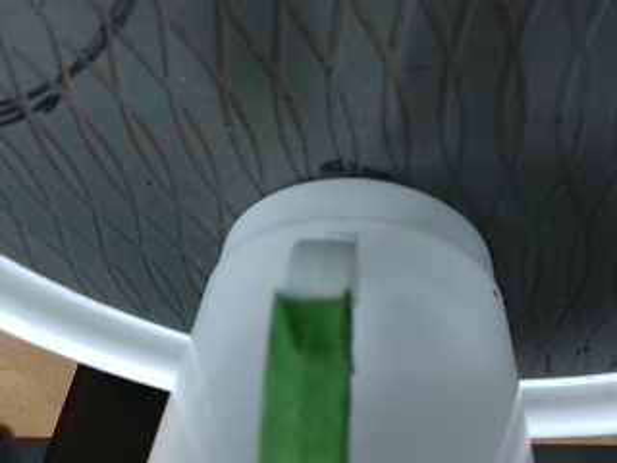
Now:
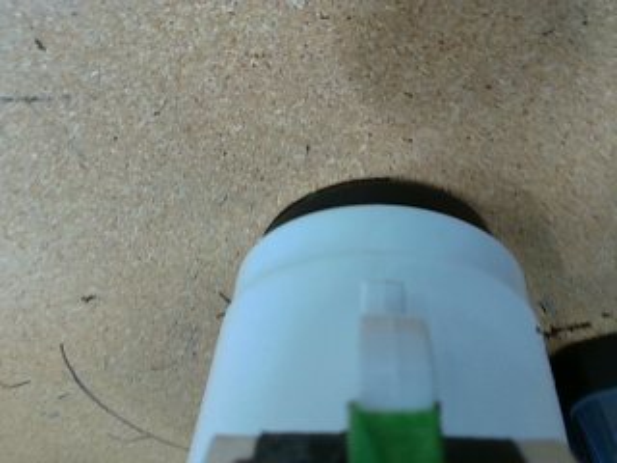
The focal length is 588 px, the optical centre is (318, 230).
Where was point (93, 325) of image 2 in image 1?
out of view
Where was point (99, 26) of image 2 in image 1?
out of view
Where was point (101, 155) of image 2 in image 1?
out of view
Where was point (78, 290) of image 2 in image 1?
out of view
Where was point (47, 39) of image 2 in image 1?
out of view
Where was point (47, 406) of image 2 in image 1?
out of view
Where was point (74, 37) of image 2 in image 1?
out of view
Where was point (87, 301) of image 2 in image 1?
out of view
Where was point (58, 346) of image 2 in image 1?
out of view
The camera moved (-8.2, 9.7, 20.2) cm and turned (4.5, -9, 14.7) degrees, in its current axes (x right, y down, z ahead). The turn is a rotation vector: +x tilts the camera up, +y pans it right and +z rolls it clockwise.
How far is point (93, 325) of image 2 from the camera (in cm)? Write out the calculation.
Same point in image 1: out of view, so can't triangulate
Depth by eye ≈ 33.6 cm
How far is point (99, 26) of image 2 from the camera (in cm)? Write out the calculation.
Same point in image 1: out of view, so can't triangulate
Depth by eye ≈ 20.6 cm
